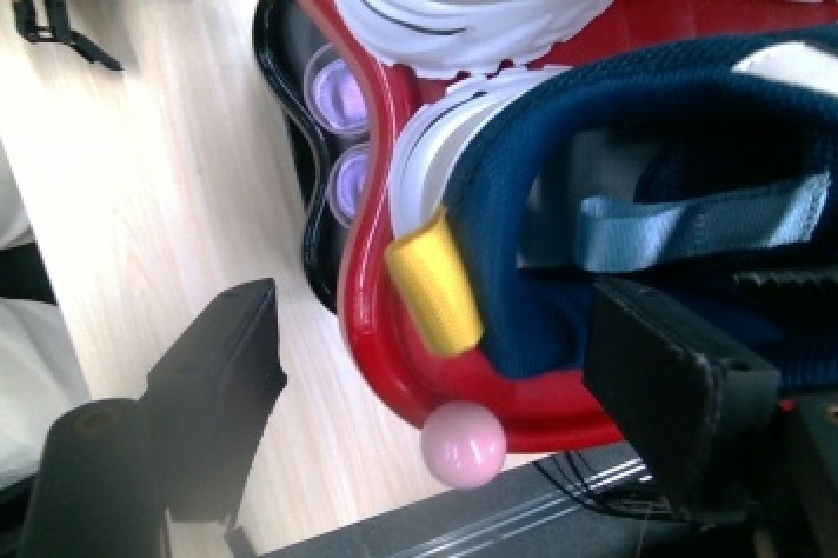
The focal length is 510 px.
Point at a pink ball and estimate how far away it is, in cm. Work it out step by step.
Location: (462, 443)
Edge pixels: (453, 404), (474, 487)
Span in the image = √((474 - 453)² + (487 - 404)²) = 86 px
Physical span ≈ 2.9 cm
Depth = focal length · physical span / span in the image = 510 · 2.9 / 86 = 17.2 cm
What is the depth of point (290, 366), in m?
0.51
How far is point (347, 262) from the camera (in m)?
0.20
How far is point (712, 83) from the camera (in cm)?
9.7
